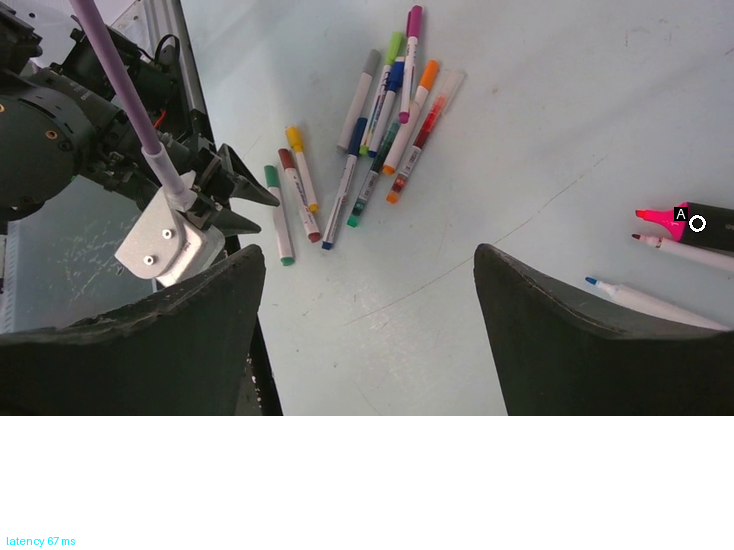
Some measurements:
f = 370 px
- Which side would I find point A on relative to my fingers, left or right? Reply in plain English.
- Going by the photo, right.
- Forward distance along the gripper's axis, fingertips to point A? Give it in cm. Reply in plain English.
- Estimated 6.3cm.
